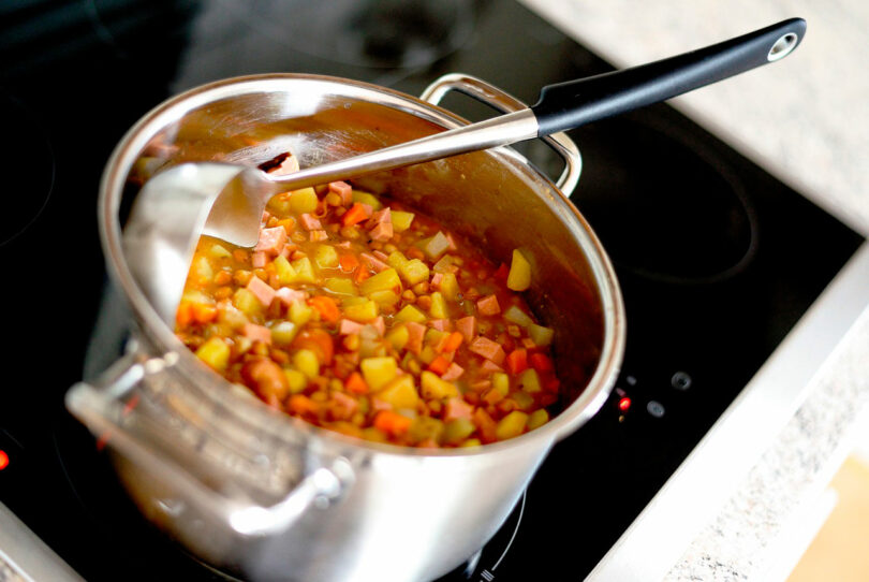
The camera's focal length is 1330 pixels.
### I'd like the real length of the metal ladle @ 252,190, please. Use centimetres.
32.2

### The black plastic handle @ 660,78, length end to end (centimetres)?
13.0

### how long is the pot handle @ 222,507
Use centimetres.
9.6

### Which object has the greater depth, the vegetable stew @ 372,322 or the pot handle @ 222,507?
vegetable stew

